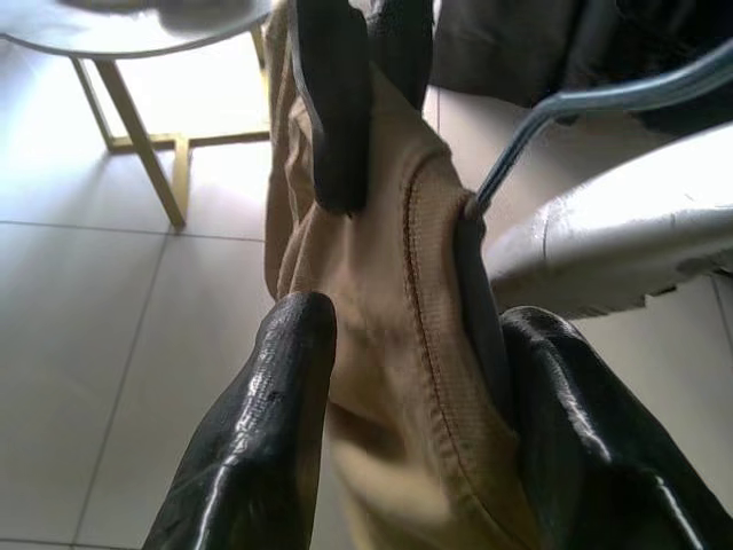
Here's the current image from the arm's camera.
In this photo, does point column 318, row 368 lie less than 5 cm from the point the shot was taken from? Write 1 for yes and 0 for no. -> 0
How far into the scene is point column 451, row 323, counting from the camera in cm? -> 7.4 cm.
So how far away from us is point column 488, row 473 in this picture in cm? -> 7.0 cm.
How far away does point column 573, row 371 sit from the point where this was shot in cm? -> 6.7 cm.
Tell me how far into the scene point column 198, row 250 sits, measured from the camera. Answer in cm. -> 93.5 cm.
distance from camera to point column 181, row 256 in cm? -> 93.0 cm.
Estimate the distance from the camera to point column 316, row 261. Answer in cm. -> 14.6 cm.
